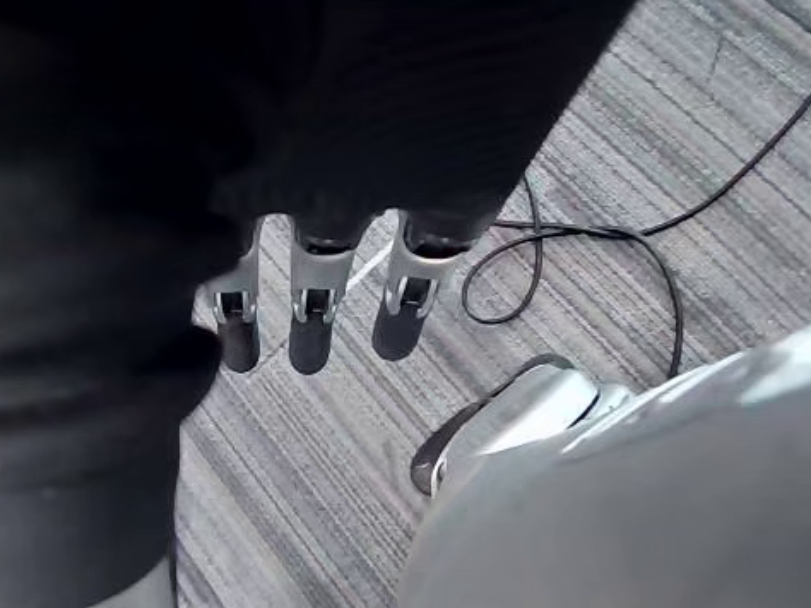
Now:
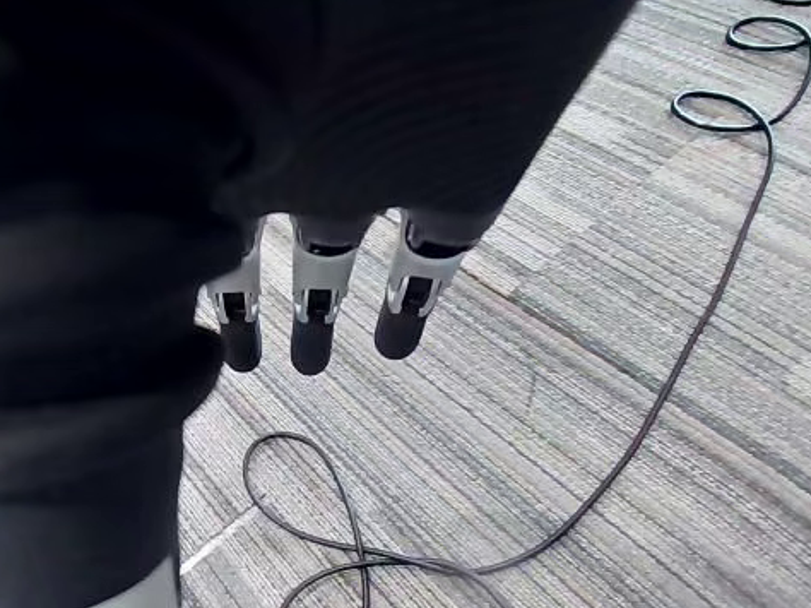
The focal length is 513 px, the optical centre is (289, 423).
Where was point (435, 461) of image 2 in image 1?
[614, 138]
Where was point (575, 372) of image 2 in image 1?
[762, 35]
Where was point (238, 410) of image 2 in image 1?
hidden
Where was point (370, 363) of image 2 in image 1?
hidden
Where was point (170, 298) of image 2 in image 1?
on the gripper
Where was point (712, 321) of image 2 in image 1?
out of view
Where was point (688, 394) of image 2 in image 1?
out of view
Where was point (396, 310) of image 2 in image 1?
on the gripper
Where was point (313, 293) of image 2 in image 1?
on the gripper
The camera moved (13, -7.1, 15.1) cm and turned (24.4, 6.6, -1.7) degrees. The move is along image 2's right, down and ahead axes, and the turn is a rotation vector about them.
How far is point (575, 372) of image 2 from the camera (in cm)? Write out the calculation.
Same point in image 1: (762, 35)
Lens distortion: too large to triangulate
Depth ~ 49.0 cm
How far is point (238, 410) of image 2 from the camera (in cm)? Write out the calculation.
Same point in image 1: hidden, so can't triangulate
Depth ~ 56.2 cm
